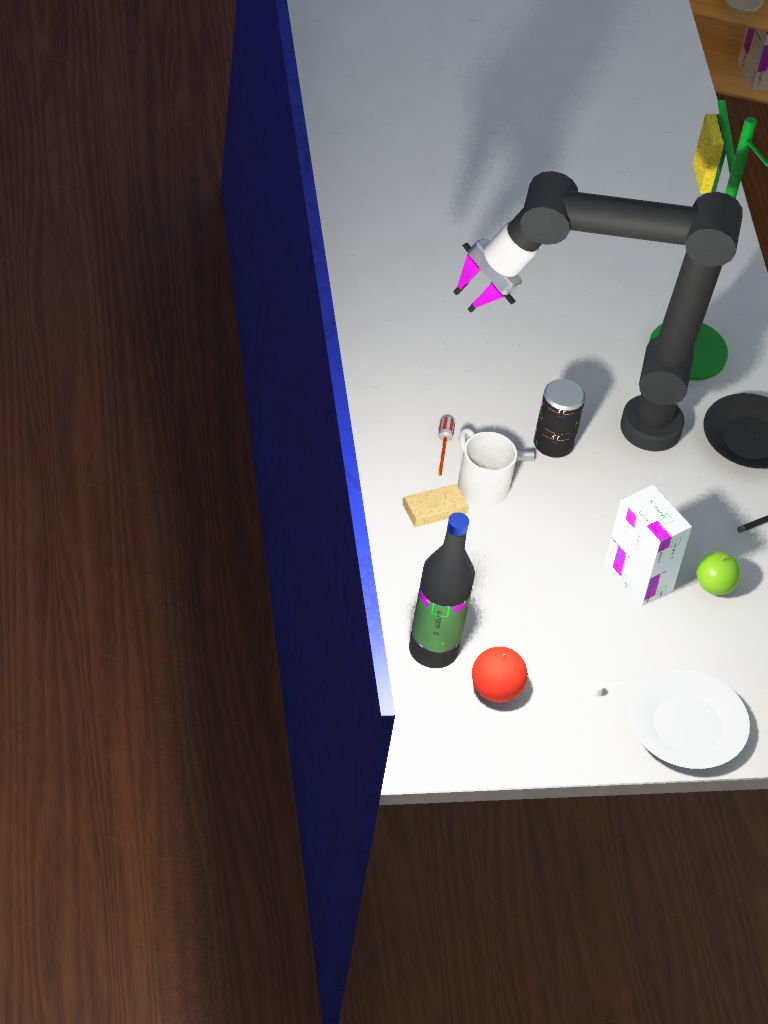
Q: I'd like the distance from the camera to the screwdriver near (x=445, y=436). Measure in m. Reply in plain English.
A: Its depth is about 4.51 m.
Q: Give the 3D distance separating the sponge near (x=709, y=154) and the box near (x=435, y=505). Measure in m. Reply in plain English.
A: I'd say 0.70 m.
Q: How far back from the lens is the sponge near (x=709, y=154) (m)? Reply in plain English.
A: Its depth is about 4.46 m.
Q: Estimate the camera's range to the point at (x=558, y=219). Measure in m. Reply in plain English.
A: It's roughly 4.28 m from the lens.
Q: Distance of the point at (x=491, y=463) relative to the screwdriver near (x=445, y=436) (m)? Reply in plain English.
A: Looks like 0.09 m.
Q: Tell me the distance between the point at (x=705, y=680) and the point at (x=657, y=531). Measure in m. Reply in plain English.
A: ~0.24 m
